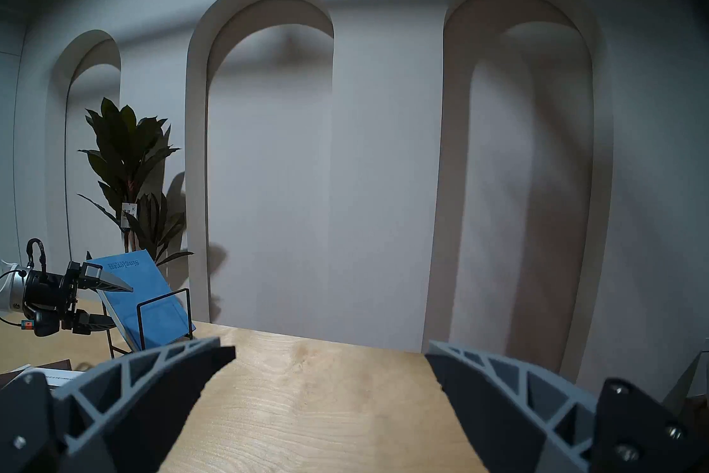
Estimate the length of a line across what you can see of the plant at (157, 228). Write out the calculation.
True span ≈ 27.6 cm
Edge pixels: (137, 239), (185, 216)
Apparent span = √((185 - 137)² + (239 - 216)²) = 53 px
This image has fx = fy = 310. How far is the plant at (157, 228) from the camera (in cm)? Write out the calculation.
Distance = focal length × true span / apparent span = 310 × 27.6 / 53 = 161.4 cm
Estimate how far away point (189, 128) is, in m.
1.614
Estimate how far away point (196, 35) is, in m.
1.497
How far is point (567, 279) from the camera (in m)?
1.433
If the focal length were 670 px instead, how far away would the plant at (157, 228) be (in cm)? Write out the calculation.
Distance = focal length × true span / apparent span = 670 × 27.6 / 53 = 348.9 cm
